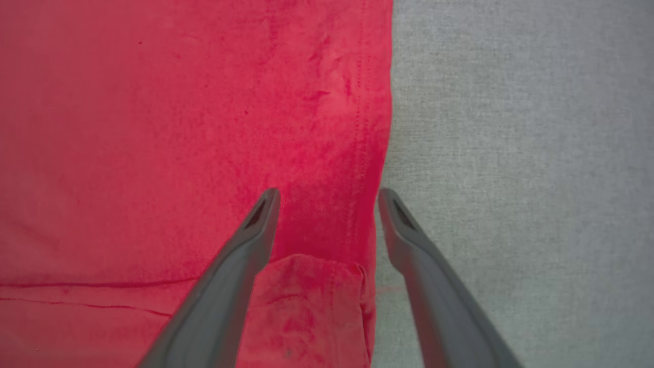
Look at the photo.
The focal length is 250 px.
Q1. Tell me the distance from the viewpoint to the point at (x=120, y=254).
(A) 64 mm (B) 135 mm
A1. (B)

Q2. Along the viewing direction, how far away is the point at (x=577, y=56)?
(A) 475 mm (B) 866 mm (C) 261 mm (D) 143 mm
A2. (D)

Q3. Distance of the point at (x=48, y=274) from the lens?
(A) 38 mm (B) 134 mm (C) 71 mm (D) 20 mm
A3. (B)

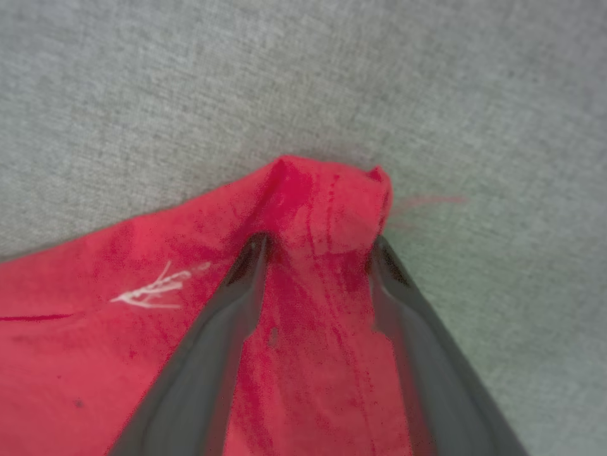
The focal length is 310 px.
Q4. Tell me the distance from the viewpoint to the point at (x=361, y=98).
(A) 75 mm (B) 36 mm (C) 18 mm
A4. (A)

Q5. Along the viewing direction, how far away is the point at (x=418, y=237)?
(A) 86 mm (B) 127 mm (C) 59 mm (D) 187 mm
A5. (A)

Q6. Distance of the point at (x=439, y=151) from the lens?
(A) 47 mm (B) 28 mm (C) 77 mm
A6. (C)

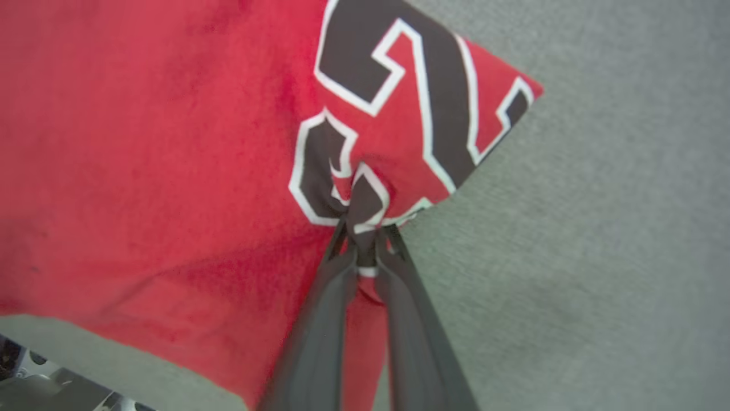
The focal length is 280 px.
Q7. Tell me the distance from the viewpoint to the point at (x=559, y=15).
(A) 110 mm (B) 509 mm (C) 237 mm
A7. (A)

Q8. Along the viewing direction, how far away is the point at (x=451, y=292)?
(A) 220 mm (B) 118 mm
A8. (B)

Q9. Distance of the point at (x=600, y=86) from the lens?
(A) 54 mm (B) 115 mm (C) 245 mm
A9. (B)

